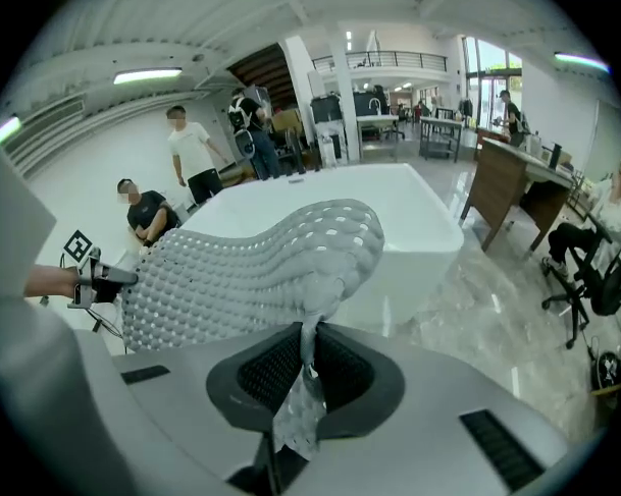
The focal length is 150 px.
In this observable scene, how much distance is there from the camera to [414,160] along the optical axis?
7.475ft

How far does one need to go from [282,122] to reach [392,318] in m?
3.42

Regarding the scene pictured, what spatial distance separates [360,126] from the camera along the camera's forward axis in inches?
87.91

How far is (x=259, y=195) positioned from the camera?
0.98m

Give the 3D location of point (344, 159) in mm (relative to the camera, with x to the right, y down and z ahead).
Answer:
(591, -1557, 2426)

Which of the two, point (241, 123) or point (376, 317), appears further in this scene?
point (241, 123)

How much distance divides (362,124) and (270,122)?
5.736ft

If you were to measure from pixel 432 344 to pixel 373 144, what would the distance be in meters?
3.21

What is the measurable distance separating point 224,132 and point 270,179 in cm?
437.5

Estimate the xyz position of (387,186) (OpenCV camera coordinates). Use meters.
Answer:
(0.392, -0.309, 0.694)

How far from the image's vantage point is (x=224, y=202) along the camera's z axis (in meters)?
1.08

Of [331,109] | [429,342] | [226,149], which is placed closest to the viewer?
[429,342]

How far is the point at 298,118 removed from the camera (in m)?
2.41

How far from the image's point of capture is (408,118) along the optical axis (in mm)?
2324

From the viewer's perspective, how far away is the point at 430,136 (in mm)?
2080

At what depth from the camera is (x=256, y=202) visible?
95.6 cm

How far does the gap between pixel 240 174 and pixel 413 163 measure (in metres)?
3.76

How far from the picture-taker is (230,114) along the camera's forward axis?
1.67 metres

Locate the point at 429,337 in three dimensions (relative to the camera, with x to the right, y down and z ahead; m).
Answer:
(0.630, 0.476, 0.619)

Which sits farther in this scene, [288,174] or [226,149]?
[226,149]

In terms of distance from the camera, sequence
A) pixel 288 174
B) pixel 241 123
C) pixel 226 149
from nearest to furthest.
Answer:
pixel 288 174 < pixel 241 123 < pixel 226 149

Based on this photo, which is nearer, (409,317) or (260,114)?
(409,317)

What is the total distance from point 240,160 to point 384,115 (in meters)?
4.09
